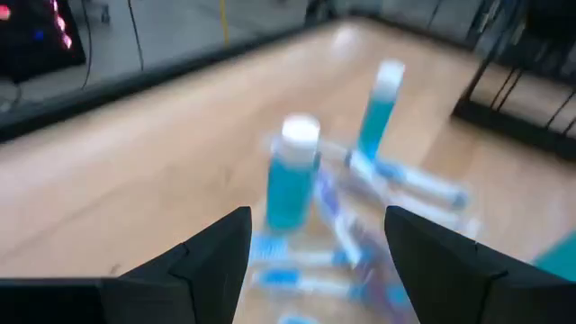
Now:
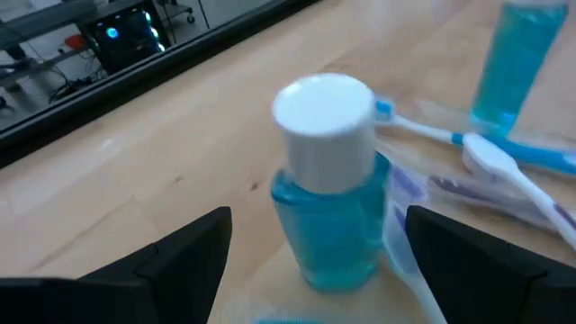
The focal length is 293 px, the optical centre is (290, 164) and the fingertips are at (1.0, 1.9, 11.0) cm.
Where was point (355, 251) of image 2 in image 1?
[299, 205]
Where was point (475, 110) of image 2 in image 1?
[359, 139]
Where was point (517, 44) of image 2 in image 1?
[376, 113]
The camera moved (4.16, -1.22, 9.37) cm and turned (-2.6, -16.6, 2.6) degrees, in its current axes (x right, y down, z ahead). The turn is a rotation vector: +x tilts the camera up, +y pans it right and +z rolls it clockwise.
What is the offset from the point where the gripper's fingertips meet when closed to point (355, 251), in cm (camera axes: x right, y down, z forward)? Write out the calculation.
Match in image 1: (299, 205)
Lens distortion: small
Without the rotation = (299, 205) rotated by (2.6, 16.6, -2.6) degrees = (389, 191)
Disparity in y = 191 - 251 = -60 px
Pixels from centre = 191 - 164 = 27 px
Depth = (focal length × move down - pixels from centre × move ahead) / disparity = (293 × (-1.22) - 27 × 9.37) / (-60) = (-357.46 - 252.99) / (-60) = -610.45 / (-60) = 10.2 cm
Right of the camera = (x - centre x) × depth / focal length = (355 - 290) × 10.2 / 293 = 2.3 cm
Down from the camera = (y - centre y) × depth / focal length = (251 - 164) × 10.2 / 293 = 3.0 cm
From the fingertips = (right, down, depth) - fingertips = (2.3, 3.0, 10.2) - (1.0, 1.9, 11.0) = (1.3, 1.1, -0.8) cm
Between the fingers? yes
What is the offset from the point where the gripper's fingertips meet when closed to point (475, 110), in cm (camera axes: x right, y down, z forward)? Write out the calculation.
Match in image 1: (359, 139)
Lens distortion: small, but there's too little parallax to triangulate reliably
Depth ≈ 16.9 cm
Right of the camera ≈ 10.8 cm
Down from the camera ≈ -3.2 cm
From the fingertips = (right, down, depth) - fingertips = (10.8, -3.2, 16.9) - (1.0, 1.9, 11.0) = (9.8, -5.1, 5.9) cm
Between the fingers? no
